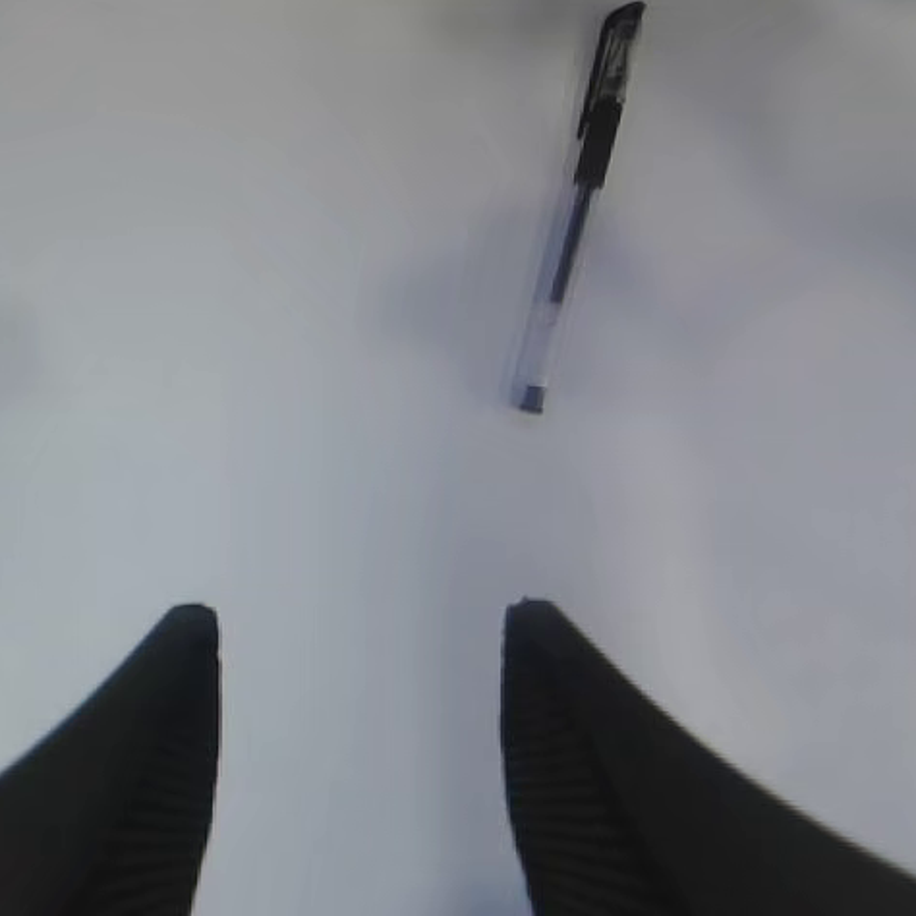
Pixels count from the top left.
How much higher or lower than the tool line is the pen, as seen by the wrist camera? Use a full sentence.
In the wrist camera image, the vertical offset of the pen from the gripper's pointing line is 70 mm up.
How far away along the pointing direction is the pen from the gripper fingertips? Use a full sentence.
Depth-wise, along the approach, the pen lies in front of the fingers by 258 mm.
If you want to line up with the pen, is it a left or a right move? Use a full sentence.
With the gripper as reference, the pen sits to the right.
